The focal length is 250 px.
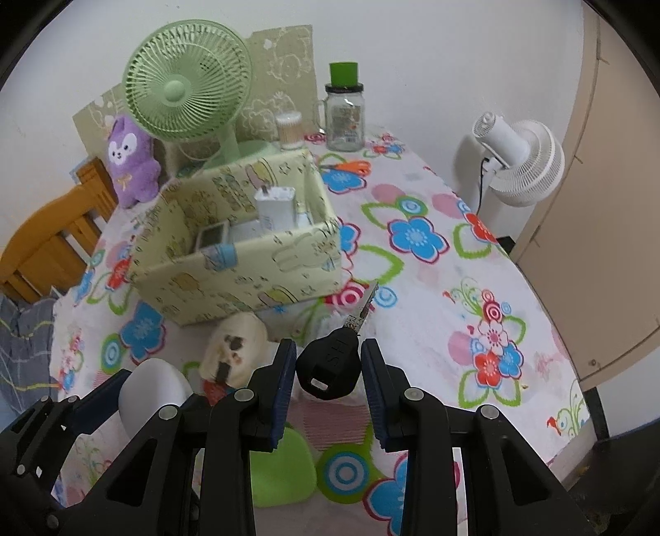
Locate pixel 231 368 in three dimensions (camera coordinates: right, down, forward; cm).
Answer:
(-8.5, 7.6, 20.4)

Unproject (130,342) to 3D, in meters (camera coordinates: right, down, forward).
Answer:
(-0.253, 0.077, 0.247)

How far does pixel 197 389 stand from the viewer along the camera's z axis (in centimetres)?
21.7

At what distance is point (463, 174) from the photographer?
0.745 meters

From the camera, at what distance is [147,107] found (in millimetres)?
238

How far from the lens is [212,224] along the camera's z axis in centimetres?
32.0

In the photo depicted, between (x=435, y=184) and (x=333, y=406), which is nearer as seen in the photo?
(x=333, y=406)

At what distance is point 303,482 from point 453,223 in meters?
0.362

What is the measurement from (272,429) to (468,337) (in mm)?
231

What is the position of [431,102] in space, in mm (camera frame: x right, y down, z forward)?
(283, -492, 524)

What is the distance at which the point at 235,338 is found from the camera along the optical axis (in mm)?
225

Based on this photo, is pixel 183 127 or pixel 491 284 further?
pixel 183 127

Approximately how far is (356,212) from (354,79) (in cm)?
26.5

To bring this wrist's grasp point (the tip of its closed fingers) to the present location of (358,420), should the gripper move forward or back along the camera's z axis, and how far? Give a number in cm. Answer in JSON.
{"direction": "forward", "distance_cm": 6.7}

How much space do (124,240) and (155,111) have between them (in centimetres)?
25.1

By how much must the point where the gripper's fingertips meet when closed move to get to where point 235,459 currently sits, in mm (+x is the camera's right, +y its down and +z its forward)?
(-25, 9, -79)

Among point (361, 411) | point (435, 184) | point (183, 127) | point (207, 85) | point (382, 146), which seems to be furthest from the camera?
point (382, 146)

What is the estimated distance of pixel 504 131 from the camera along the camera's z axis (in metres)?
0.441

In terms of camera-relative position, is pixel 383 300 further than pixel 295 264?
Yes

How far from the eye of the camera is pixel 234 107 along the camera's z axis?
297 mm

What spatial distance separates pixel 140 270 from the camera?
19.2 cm

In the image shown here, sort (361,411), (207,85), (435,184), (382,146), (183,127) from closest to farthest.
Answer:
(361,411)
(207,85)
(183,127)
(435,184)
(382,146)

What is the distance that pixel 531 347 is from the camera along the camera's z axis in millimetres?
214

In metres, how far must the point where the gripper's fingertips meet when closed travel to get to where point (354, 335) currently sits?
0.016

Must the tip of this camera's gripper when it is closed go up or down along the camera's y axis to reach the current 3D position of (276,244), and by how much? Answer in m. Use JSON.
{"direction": "up", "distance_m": 0.065}

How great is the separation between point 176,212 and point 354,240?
237 mm

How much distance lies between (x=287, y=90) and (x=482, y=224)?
0.484 meters
